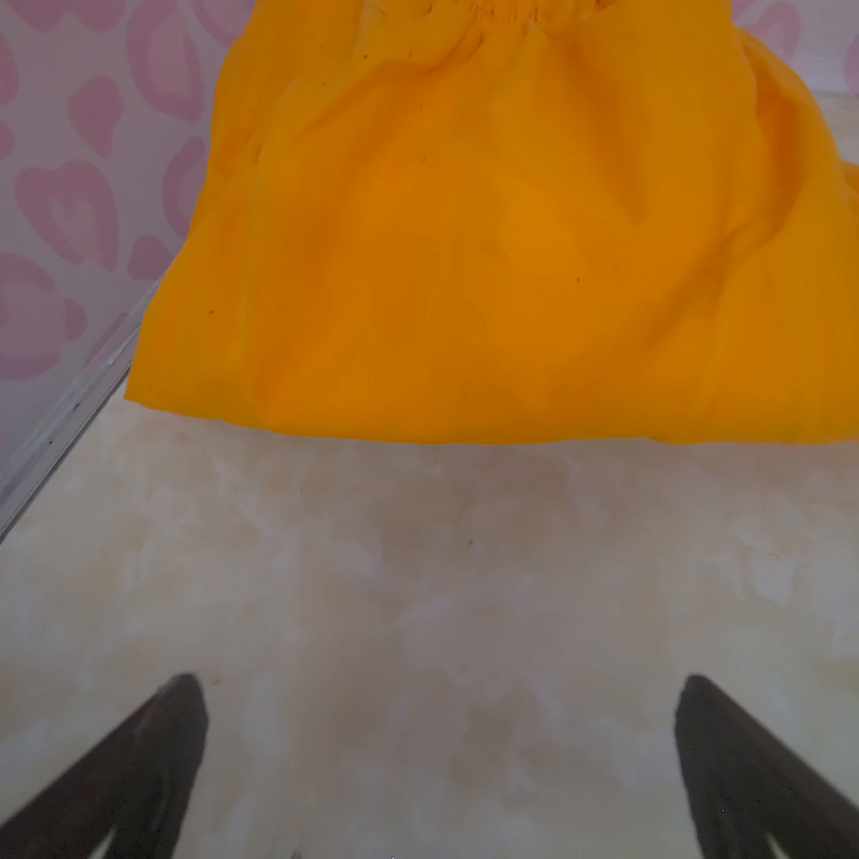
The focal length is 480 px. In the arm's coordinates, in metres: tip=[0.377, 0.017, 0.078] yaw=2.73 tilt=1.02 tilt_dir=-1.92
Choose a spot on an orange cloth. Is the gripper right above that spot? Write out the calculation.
Orange cloth: pixel (536, 225)
Going straight down, the gripper lands at: (455, 722)
Offset right in the picture ≈ 0.035 m
Offset up in the picture ≈ 0.139 m
Picture right, in the arm's axes = (cos(yaw), sin(yaw)) = (cos(2.73), sin(2.73)) = (-0.916, 0.400)
Picture up, in the arm's axes = (-sin(yaw), cos(yaw)) = (-0.400, -0.916)
Move = offset right × picture right + offset up × picture up = 0.035 × (-0.916, 0.400) + 0.139 × (-0.400, -0.916) = (-0.088, -0.113) m
New position = tip + move = (0.377, 0.017) + (-0.088, -0.113) = (0.289, -0.096) m
Length of the move = √((-0.088)² + (-0.113)²) = 0.143 m
Lined up (within 0.02 m)? 0.143 ≥ 0.02, so no
